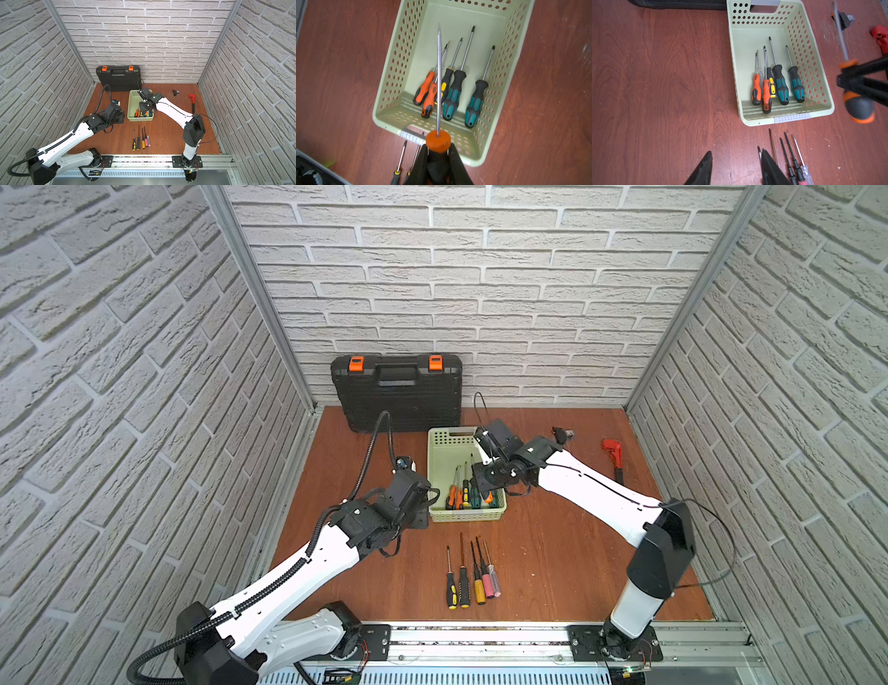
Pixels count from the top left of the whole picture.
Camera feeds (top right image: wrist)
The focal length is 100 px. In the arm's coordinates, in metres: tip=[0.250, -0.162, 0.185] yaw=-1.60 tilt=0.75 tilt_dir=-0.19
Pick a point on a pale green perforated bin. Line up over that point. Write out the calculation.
Pale green perforated bin: pixel (760, 123)
Spot straight below the gripper: (728, 134)
Gap right in the image ~ 0.056 m
Gap up in the image ~ 0.024 m
Image right, in the arm's axes = (cos(yaw), sin(yaw)) = (cos(-1.60), sin(-1.60)) = (-0.029, -1.000)
Image up, in the arm's axes = (-sin(yaw), cos(yaw)) = (1.000, -0.029)
Move = gap right * image right + gap up * image up = 0.056 * (-0.029, -1.000) + 0.024 * (1.000, -0.029) = (0.022, -0.057) m
Target = tip + move = (0.250, -0.162) + (0.022, -0.057) = (0.272, -0.219) m
Distance to move = sqrt(0.022**2 + (-0.057)**2) = 0.061 m
Lined up before the move (within 0.02 m)? 0.061 >= 0.02, so no
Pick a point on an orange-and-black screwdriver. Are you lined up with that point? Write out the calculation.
Orange-and-black screwdriver: pixel (859, 108)
Spot straight below the gripper: (728, 134)
Gap right in the image ~ 0.160 m
Gap up in the image ~ 0.041 m
Image right, in the arm's axes = (cos(yaw), sin(yaw)) = (cos(-1.60), sin(-1.60)) = (-0.029, -1.000)
Image up, in the arm's axes = (-sin(yaw), cos(yaw)) = (1.000, -0.029)
Move = gap right * image right + gap up * image up = 0.160 * (-0.029, -1.000) + 0.041 * (1.000, -0.029) = (0.036, -0.161) m
Target = tip + move = (0.250, -0.162) + (0.036, -0.161) = (0.286, -0.323) m
Distance to move = sqrt(0.036**2 + (-0.161)**2) = 0.165 m
Lined up (within 0.02 m)? 0.165 >= 0.02, so no
